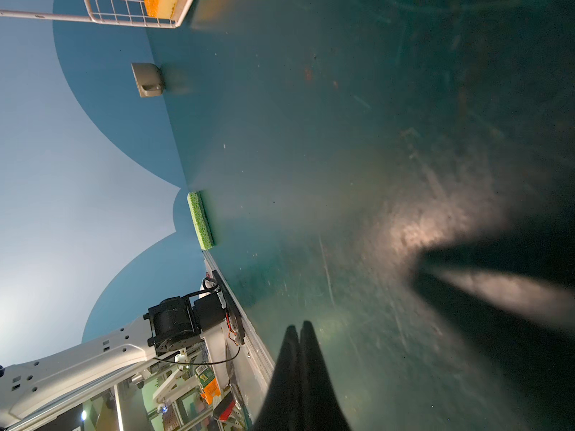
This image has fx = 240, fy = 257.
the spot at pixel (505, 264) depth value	6.2 centimeters.
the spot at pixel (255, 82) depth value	15.4 centimeters.
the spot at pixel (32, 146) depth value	58.4 centimeters.
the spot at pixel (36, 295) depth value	65.2 centimeters.
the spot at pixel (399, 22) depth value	6.5 centimeters.
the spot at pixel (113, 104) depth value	63.0 centimeters.
